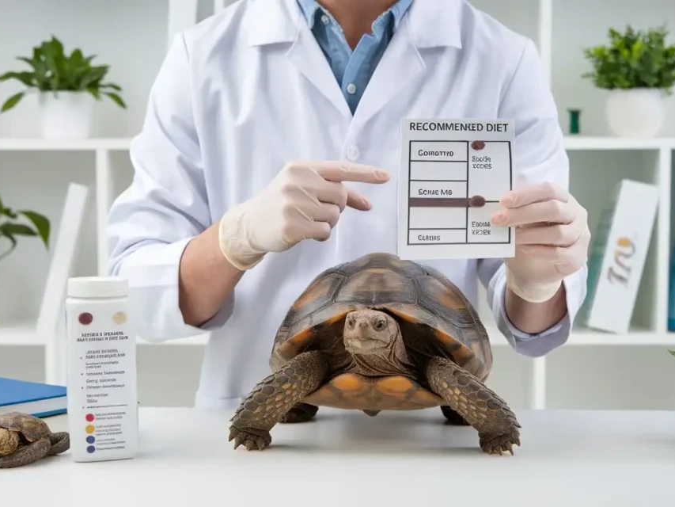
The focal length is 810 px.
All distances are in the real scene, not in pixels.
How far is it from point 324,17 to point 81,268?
1.18 m

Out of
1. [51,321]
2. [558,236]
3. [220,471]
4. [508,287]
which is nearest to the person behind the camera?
[220,471]

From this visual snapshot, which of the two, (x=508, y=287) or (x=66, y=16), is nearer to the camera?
(x=508, y=287)

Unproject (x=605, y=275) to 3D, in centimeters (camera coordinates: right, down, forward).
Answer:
(65, 5, 195)

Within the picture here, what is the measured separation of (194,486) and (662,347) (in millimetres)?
1777

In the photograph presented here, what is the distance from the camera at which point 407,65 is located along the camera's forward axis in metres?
1.34

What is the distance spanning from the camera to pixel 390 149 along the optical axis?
1.34m

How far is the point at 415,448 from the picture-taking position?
89cm

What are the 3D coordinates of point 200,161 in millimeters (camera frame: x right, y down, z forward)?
(-230, -155, 1377)

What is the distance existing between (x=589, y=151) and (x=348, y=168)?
1395 mm

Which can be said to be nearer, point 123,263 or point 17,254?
point 123,263

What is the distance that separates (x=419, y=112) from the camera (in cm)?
136

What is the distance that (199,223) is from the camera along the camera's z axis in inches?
55.2

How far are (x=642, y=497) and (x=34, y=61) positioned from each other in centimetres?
177

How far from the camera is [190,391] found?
90.2 inches

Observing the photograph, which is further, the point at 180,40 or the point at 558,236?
the point at 180,40

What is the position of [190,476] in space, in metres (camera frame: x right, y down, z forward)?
(-0.14, 0.21, 0.78)

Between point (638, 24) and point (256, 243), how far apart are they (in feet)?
4.98

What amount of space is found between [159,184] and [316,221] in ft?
1.28

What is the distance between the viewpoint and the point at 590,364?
7.42 ft

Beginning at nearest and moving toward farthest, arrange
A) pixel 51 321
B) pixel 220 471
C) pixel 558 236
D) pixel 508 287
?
1. pixel 220 471
2. pixel 558 236
3. pixel 508 287
4. pixel 51 321

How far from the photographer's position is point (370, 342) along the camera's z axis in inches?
35.3

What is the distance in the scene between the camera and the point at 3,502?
709 mm
